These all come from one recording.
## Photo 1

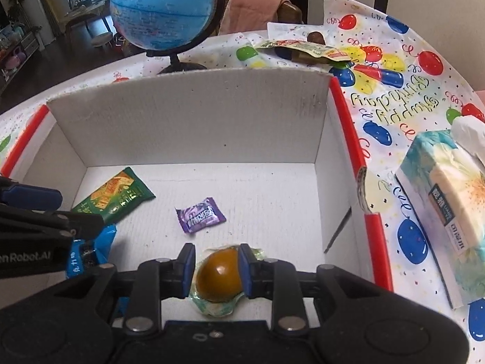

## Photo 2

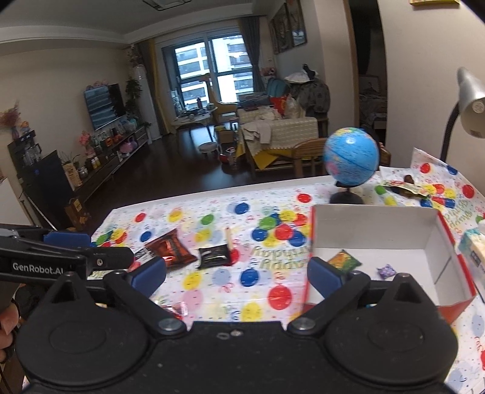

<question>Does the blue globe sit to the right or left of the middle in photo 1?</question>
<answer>left</answer>
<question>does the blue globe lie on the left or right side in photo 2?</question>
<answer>right</answer>
